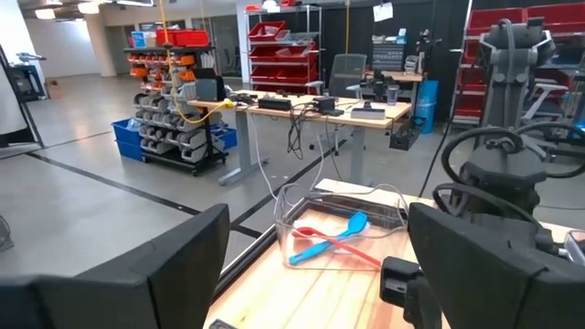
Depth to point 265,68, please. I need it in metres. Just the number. 5.170
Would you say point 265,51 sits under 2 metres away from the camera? nope
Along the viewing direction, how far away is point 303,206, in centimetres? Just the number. 76.1
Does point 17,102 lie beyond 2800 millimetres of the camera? yep
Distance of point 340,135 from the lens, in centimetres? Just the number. 392.9
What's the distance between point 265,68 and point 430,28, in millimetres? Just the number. 2652
